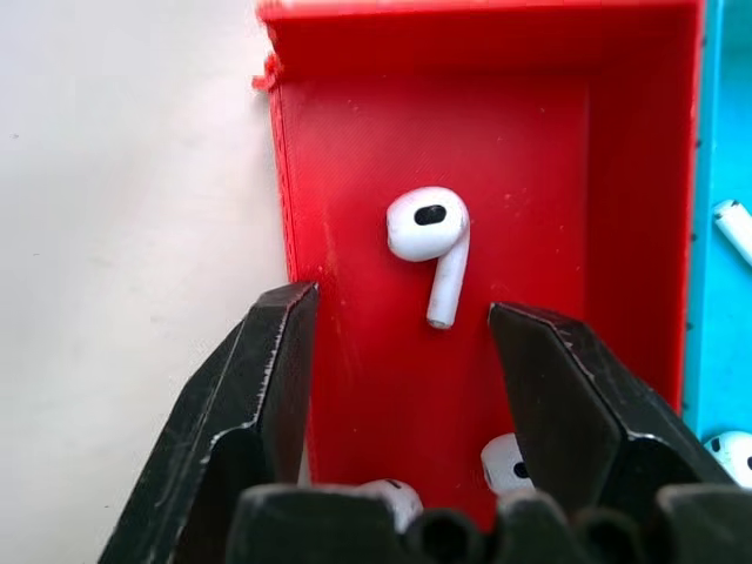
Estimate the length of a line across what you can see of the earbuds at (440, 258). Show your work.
Physical span ≈ 1.4 cm
Edges: (401, 258), (467, 258)
Span in pixels = 467 − 401 = 66 px
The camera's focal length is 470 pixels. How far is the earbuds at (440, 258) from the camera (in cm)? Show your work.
Distance = focal length × physical span / span in pixels = 470 × 1.4 / 66 = 10.0 cm
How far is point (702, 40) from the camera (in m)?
0.074
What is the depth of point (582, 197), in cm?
10.7
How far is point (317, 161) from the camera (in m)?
0.104
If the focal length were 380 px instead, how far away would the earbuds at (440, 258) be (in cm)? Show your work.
Distance = focal length × physical span / span in pixels = 380 × 1.4 / 66 = 8.1 cm
